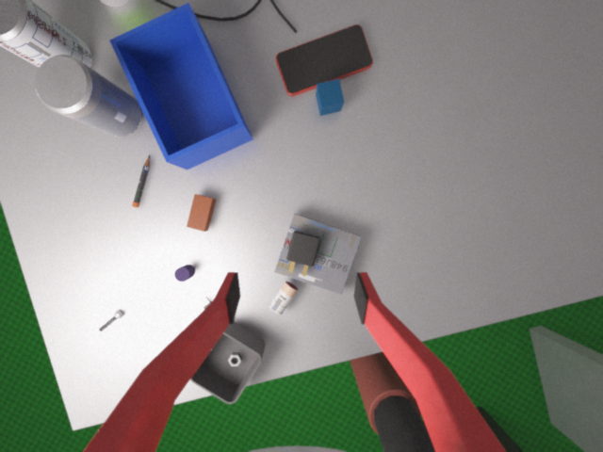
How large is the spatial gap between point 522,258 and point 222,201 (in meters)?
0.53

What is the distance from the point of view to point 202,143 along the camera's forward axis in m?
0.37

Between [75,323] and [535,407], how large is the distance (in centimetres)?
205.3

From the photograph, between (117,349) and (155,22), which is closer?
(155,22)

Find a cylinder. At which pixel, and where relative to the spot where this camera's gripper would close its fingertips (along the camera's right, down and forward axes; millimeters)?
(185,273), offset (-189, 39, 251)

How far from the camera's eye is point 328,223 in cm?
44.5

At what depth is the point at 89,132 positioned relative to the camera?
0.44 m

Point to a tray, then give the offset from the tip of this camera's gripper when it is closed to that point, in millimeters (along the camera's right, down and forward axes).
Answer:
[221, 370], offset (-138, 216, 281)

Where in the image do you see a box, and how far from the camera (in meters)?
(328, 254), 0.423 meters

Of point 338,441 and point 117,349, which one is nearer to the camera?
point 117,349

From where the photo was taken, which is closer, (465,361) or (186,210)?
(186,210)

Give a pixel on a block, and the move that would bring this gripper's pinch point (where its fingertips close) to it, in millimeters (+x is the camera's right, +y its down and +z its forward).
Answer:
[201,213], offset (-163, -60, 252)

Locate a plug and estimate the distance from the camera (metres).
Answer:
(302,250), 0.403 metres

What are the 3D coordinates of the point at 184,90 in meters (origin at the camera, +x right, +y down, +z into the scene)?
(-0.197, -0.227, 0.433)

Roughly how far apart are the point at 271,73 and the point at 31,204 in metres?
0.47

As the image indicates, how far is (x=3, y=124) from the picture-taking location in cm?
44.0

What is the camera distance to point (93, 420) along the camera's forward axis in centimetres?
46.4

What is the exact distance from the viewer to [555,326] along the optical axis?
1360 millimetres

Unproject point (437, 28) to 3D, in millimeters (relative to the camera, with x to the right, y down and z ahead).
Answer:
(227, -328, 430)

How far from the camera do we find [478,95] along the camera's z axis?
434 mm

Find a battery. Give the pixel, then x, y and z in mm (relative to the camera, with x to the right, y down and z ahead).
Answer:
(284, 298), at (-29, 119, 425)

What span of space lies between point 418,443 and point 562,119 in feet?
1.83

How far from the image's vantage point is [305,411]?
138.8 centimetres
